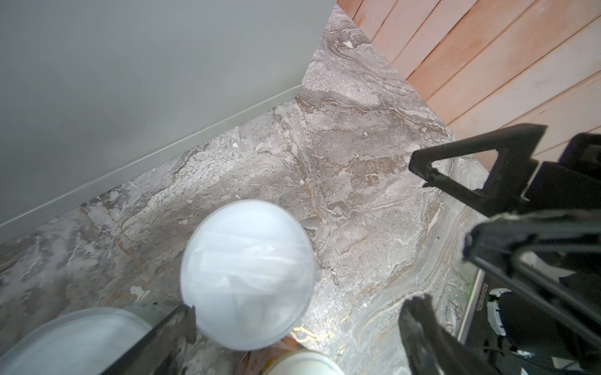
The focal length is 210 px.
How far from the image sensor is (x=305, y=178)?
0.256 meters

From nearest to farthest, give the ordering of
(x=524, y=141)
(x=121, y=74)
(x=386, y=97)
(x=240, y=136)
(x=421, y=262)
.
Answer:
1. (x=121, y=74)
2. (x=524, y=141)
3. (x=240, y=136)
4. (x=421, y=262)
5. (x=386, y=97)

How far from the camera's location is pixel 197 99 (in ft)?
0.577

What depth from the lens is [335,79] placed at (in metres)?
0.346

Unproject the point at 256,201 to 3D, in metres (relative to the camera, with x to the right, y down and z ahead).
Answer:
(-0.024, 0.005, 0.135)

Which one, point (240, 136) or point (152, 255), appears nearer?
point (152, 255)

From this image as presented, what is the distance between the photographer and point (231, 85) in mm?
191

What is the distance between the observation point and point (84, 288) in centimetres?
15.5

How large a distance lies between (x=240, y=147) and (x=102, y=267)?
157mm

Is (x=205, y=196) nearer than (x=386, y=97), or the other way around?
(x=205, y=196)

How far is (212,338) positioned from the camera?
0.337 feet

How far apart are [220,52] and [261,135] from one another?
0.352ft

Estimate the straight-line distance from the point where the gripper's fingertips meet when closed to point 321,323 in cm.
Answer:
13.1

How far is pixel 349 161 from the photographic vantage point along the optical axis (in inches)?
11.48

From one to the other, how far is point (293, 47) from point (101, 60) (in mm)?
160

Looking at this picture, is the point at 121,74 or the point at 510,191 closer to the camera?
the point at 121,74

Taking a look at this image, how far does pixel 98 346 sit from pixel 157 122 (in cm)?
13.7

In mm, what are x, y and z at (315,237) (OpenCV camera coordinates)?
(23, 46, 233)

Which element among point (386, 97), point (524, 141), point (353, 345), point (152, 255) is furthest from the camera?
point (386, 97)

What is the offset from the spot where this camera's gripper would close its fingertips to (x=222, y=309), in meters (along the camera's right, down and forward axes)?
(-0.036, 0.005, 0.014)

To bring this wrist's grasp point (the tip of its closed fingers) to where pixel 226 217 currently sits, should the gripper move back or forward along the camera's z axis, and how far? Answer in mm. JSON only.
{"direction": "forward", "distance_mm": 29}

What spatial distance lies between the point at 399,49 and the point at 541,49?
22.6 cm

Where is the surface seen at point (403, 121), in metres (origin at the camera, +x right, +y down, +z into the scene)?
(0.191, -0.117, 0.369)

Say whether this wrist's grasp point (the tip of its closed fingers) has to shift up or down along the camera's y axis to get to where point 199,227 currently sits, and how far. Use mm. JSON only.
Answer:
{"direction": "up", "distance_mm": 33}

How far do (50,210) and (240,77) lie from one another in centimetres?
17.5

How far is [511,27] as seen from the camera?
35.7cm

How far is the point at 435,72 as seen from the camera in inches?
17.80
